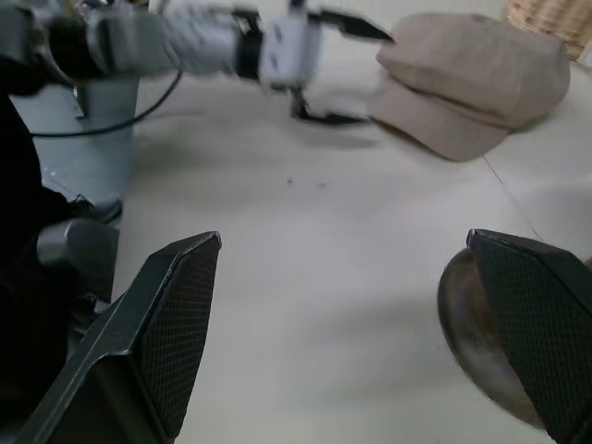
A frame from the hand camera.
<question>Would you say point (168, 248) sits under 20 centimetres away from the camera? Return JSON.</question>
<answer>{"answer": true}</answer>
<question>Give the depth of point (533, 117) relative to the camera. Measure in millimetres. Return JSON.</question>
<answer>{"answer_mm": 404}</answer>
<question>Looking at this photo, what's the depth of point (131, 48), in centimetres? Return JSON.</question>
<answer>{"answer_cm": 30.5}</answer>
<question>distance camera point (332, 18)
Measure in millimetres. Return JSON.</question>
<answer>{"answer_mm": 319}</answer>
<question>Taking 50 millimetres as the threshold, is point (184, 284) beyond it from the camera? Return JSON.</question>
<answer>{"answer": true}</answer>
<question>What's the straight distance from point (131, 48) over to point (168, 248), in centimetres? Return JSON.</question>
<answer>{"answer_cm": 29.0}</answer>
